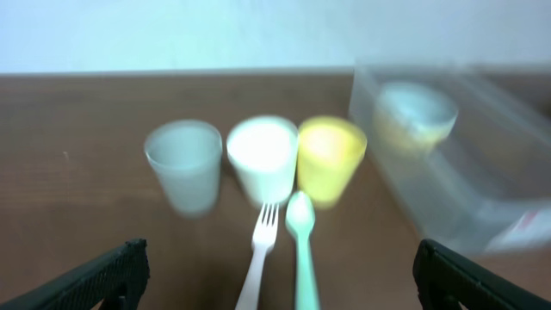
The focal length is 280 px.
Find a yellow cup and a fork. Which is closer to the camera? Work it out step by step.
Yellow cup: pixel (331, 139), depth ≈ 34.9 cm
Fork: pixel (264, 233), depth ≈ 31.4 cm
Comparison: 31.4 < 34.9
Closer: fork
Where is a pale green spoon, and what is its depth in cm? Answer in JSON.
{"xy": [301, 216], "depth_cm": 32.7}
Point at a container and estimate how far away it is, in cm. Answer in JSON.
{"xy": [463, 168], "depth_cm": 43.2}
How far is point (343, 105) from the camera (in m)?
0.551
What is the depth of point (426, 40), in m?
0.634
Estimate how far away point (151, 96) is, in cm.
51.9
